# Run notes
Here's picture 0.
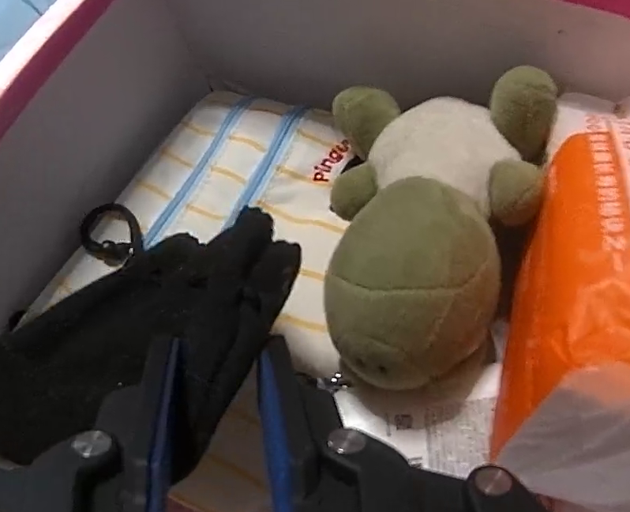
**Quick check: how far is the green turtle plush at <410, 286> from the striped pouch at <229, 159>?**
about 12.7 centimeters

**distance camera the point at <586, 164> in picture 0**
about 12.3 centimeters

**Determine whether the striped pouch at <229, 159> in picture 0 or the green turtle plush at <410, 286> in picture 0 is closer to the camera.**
the green turtle plush

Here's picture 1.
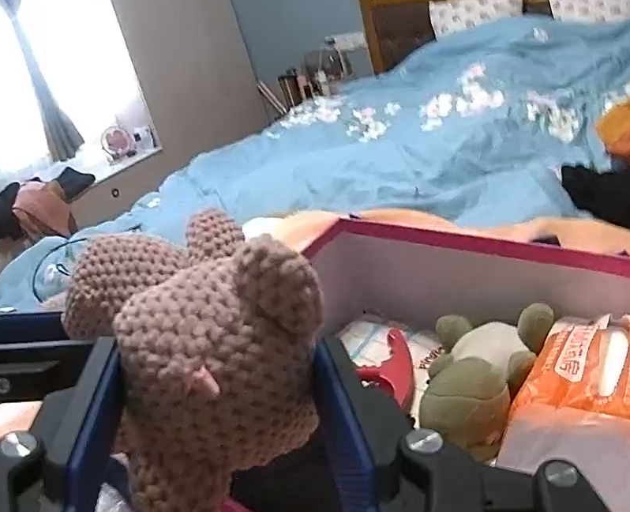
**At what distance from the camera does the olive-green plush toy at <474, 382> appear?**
about 27.1 centimeters

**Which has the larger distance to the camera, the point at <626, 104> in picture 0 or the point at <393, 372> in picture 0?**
the point at <626, 104> in picture 0

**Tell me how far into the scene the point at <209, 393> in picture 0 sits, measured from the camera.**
about 10.1 centimeters

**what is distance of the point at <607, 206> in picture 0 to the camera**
about 10.5 centimeters

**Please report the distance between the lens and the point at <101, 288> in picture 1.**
about 13.9 centimeters

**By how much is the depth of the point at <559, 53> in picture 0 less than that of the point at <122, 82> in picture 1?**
221.3 centimeters

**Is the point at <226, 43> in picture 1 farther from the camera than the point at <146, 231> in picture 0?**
yes

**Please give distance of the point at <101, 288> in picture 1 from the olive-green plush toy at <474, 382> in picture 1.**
about 21.7 centimeters

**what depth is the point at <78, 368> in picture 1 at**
about 13.6 centimeters

